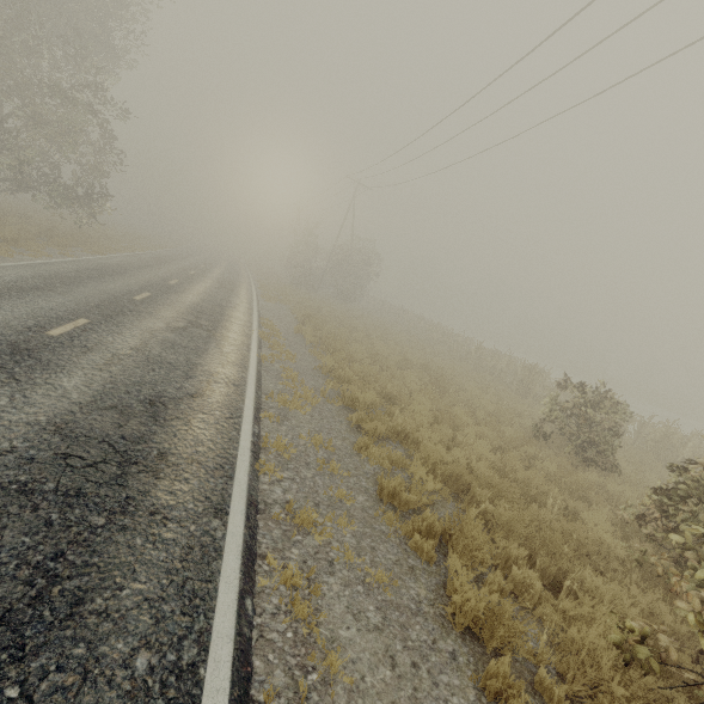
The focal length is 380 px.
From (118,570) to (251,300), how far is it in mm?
17746

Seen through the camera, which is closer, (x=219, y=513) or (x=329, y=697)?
(x=329, y=697)

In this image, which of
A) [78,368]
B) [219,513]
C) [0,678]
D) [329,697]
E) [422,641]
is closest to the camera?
[0,678]

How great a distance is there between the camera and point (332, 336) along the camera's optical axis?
15162 mm

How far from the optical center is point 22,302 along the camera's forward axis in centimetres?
820

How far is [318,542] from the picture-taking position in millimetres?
4383

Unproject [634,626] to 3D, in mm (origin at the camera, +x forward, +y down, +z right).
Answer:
(3525, 2554, 2625)

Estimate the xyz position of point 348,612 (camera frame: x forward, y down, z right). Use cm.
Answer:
(362, 245, -3)

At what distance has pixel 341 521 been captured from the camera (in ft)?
15.7

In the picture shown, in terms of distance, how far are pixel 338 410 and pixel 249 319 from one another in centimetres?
750

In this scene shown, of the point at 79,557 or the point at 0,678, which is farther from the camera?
the point at 79,557

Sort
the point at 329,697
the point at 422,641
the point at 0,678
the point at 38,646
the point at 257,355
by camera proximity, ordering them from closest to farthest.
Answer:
the point at 0,678
the point at 38,646
the point at 329,697
the point at 422,641
the point at 257,355

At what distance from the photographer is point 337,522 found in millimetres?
4828

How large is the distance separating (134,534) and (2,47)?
22820 mm

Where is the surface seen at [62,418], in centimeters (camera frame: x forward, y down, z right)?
(469, 80, -348)

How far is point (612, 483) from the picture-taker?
8.78 metres

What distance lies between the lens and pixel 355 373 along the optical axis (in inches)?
431

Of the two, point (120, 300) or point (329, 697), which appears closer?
point (329, 697)

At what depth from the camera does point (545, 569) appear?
17.4 feet

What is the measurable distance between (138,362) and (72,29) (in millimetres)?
18159

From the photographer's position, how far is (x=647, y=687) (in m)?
3.30
